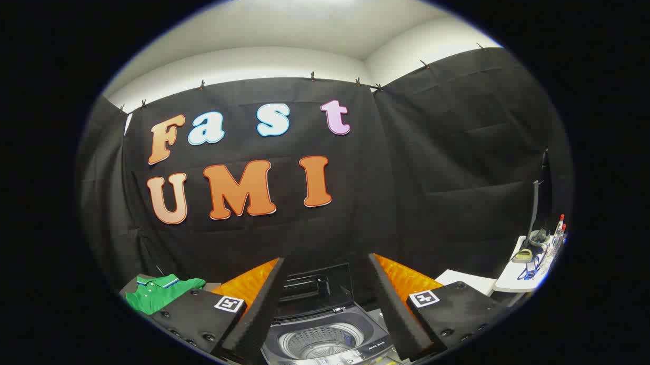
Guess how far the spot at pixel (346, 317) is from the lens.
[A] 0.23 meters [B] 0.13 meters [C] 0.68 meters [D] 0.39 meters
[D]
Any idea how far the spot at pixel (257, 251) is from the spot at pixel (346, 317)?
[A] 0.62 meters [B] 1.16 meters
[A]
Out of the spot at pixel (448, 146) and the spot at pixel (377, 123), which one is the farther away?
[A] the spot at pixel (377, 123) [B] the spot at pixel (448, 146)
[A]
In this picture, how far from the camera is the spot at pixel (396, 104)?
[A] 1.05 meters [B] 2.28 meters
[A]
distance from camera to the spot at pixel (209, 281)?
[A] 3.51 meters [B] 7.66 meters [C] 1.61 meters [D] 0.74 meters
[D]
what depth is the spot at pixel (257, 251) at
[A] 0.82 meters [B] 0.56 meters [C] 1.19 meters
[A]
